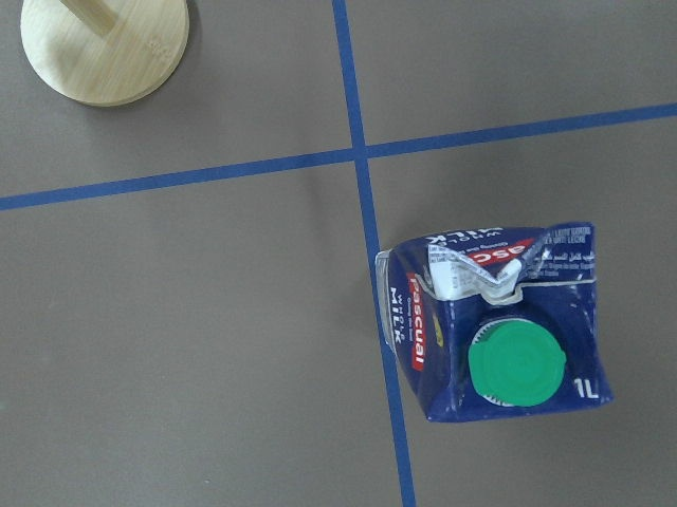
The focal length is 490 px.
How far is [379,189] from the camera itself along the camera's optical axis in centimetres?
38.5

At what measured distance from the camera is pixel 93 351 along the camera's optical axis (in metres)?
0.388

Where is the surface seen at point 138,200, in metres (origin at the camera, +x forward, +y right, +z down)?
(0.389, -0.159, -0.044)

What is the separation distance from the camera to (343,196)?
15.18 inches

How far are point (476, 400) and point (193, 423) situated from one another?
0.268m

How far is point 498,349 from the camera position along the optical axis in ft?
0.593

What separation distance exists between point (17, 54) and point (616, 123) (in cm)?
47.8

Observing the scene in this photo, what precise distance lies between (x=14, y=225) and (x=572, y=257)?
15.90 inches

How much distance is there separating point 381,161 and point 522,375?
24.0 centimetres

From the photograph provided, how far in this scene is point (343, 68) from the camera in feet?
1.271

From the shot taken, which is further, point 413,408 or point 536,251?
point 413,408

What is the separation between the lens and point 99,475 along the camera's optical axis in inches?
15.19

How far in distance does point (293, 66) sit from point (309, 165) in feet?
0.262

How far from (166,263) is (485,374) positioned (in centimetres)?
28.3

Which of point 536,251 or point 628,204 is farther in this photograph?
point 628,204

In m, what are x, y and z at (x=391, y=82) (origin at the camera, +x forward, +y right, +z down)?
(0.386, 0.042, -0.136)

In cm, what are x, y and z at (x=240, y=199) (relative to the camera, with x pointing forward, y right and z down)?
(38.7, -7.7, -4.5)

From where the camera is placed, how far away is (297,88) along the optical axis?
0.388m

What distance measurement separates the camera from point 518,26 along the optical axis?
38.5 cm

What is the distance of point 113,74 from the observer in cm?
38.0

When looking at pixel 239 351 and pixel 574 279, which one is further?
pixel 239 351
